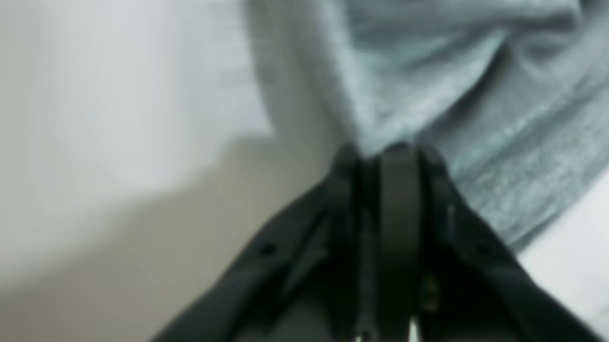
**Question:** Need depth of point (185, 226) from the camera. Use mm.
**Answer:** Roughly 132mm

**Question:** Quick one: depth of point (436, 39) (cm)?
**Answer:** Roughly 12.6cm

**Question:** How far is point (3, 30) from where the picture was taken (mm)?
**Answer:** Roughly 141mm

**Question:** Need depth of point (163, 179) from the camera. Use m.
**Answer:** Roughly 0.134m

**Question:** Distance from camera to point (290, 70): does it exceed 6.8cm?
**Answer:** Yes

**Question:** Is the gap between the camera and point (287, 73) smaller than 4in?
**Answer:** No

